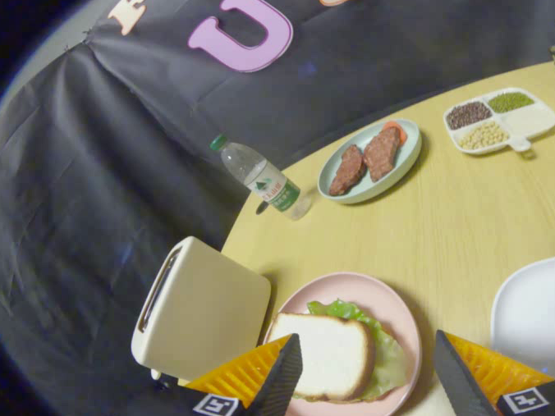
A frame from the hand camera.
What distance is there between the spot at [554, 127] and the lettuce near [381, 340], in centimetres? 37.5 centimetres
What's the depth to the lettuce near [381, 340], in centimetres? 19.7 centimetres
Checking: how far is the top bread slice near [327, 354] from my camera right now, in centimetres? 21.1 centimetres
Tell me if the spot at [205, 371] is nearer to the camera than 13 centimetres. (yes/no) No
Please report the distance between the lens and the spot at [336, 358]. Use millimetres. 202 millimetres
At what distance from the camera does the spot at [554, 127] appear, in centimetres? 19.4 centimetres
